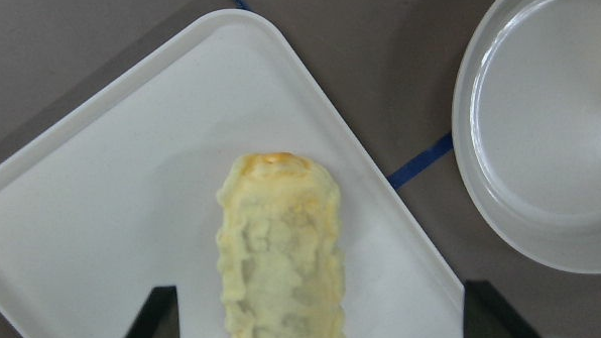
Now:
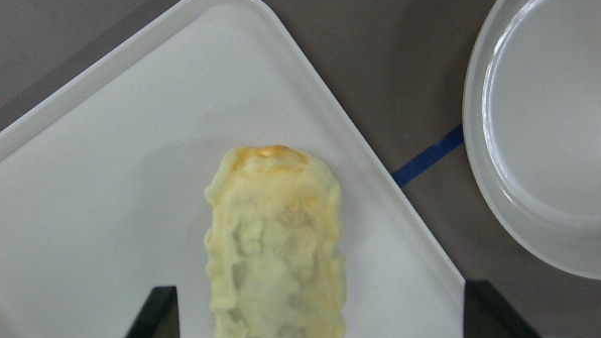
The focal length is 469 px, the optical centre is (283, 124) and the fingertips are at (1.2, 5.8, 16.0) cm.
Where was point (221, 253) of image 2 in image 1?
[231, 250]
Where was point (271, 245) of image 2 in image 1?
[276, 243]
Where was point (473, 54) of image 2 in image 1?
[461, 67]
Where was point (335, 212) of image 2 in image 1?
[334, 213]
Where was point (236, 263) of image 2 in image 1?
[245, 259]
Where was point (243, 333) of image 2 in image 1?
[251, 322]
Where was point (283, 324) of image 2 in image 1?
[288, 314]
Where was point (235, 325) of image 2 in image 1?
[244, 315]
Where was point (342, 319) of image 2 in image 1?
[341, 310]
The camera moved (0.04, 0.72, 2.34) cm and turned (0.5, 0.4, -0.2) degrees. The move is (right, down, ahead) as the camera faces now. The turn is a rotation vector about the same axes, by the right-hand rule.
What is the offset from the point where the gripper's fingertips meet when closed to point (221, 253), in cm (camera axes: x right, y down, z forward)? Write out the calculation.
Match in image 1: (231, 250)
Lens distortion: small
With the camera's turn undone = (231, 250) rotated by (-0.5, -0.4, 0.2) degrees = (227, 254)
Shift in x = 227 - 221 = 6 px, too small to triangulate
Depth ≈ 22.4 cm
Right of the camera = (x - centre x) * depth / focal length = (221 - 283) * 22.4 / 469 = -3.0 cm
Down from the camera = (y - centre y) * depth / focal length = (253 - 124) * 22.4 / 469 = 6.2 cm
Offset = (right, down, depth) - fingertips = (-3.0, 6.2, 22.4) - (1.2, 5.8, 16.0) = (-4.2, 0.4, 6.4) cm
Would the fingertips close on that exact spot? no
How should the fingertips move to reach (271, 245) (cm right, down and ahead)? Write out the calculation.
Match in image 1: (276, 243)
Lens distortion: small
With the camera's turn undone = (276, 243) rotated by (-0.5, -0.4, 0.2) degrees = (272, 247)
Shift in y = 247 - 245 = 2 px, too small to triangulate
Depth ≈ 22.1 cm
Right of the camera = (x - centre x) * depth / focal length = (271 - 283) * 22.1 / 469 = -0.6 cm
Down from the camera = (y - centre y) * depth / focal length = (245 - 124) * 22.1 / 469 = 5.7 cm
Offset = (right, down, depth) - fingertips = (-0.6, 5.7, 22.1) - (1.2, 5.8, 16.0) = (-1.8, -0.1, 6.1) cm
Would the fingertips close on that exact spot? no
